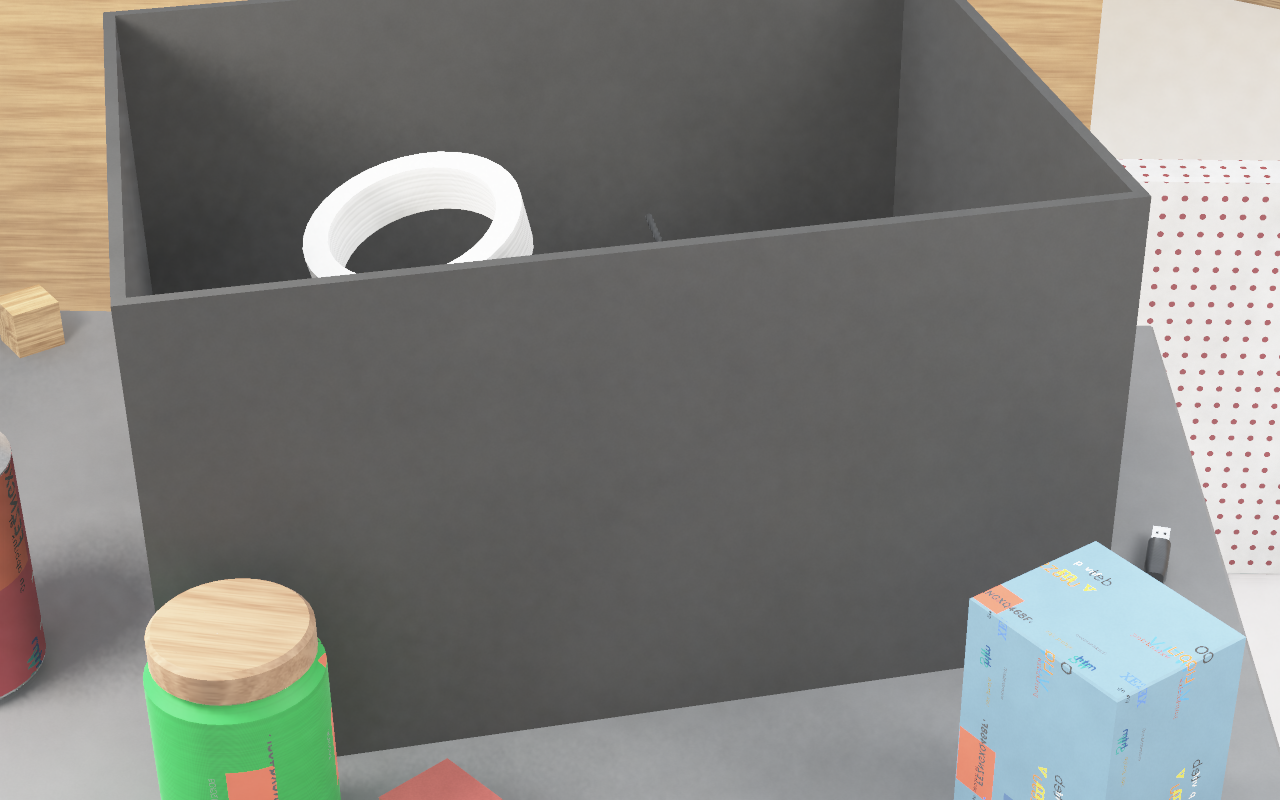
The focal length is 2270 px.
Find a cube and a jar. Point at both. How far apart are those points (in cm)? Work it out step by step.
Cube: pixel (30, 321), depth ≈ 123.0 cm
Jar: pixel (240, 696), depth ≈ 82.2 cm
Offset in the image plane ≈ 23.8 cm
Depth offset = 123.0 − 82.2 = 40.8 cm
Total distance = √(offset in the image plane² + depth offset²) = √(23.8² + 40.8²) = 47.2 cm
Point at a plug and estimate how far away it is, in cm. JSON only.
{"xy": [1158, 554], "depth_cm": 104.4}
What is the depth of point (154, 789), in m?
0.927
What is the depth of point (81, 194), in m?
1.628
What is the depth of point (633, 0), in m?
1.120
